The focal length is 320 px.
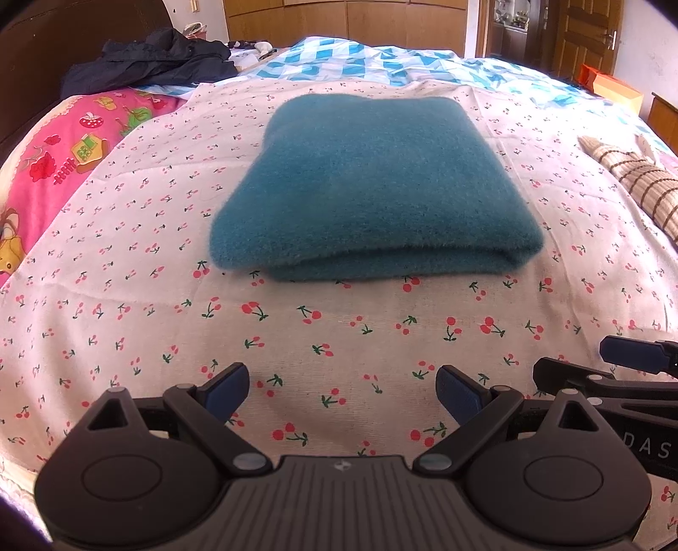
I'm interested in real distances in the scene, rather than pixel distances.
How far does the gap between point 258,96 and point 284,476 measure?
58.2cm

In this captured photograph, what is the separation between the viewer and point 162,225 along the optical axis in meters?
0.27

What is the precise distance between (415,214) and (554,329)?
0.13 meters

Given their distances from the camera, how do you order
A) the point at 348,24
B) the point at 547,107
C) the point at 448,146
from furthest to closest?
the point at 348,24
the point at 547,107
the point at 448,146

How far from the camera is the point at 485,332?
7.44 inches

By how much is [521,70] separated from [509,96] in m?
0.63

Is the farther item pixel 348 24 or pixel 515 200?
pixel 348 24

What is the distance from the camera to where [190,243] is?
9.51 inches

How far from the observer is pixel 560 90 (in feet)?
1.82

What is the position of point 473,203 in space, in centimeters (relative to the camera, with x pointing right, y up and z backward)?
(8.3, 5.7, -18.0)

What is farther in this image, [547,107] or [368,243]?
[547,107]

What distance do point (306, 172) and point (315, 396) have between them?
0.497 ft

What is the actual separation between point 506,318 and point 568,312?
0.06 metres

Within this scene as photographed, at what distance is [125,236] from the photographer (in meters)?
0.27

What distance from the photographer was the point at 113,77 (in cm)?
41.1

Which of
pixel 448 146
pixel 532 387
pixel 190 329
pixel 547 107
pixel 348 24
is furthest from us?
pixel 348 24

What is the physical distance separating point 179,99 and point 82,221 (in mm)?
431

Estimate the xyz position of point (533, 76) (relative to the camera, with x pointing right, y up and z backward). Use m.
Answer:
(0.701, 0.793, -0.781)

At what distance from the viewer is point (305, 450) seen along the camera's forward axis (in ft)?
0.48

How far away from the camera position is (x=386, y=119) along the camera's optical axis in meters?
0.24

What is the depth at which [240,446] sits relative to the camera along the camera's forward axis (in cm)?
6.4

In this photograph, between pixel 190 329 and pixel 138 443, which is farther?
pixel 190 329

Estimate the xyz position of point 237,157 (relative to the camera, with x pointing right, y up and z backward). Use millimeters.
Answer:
(-120, 159, -329)
